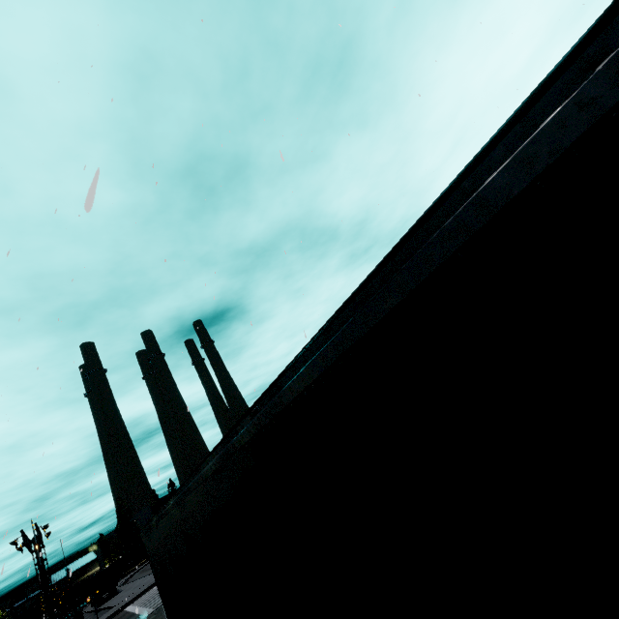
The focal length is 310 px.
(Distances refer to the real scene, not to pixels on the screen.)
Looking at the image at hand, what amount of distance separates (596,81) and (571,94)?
0.06 meters

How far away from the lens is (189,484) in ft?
16.5

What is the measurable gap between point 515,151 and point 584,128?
0.21 meters

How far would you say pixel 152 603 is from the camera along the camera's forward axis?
70.8 feet

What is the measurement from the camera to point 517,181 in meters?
1.12

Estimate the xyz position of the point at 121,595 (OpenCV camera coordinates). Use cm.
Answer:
(-2249, 3417, 3700)

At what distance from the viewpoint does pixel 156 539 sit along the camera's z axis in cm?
799

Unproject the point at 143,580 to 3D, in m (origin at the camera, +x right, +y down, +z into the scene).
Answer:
(-19.83, 32.43, 37.00)

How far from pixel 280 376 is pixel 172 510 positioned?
547cm

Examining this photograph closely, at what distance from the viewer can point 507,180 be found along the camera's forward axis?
1147 millimetres

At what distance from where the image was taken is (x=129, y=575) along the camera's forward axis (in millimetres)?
66500

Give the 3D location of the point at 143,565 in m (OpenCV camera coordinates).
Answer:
(-38.29, 59.05, 71.44)

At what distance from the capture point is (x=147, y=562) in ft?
240

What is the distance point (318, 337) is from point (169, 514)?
6.47m

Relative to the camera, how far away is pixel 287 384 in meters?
2.42

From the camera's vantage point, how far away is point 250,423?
9.84 ft
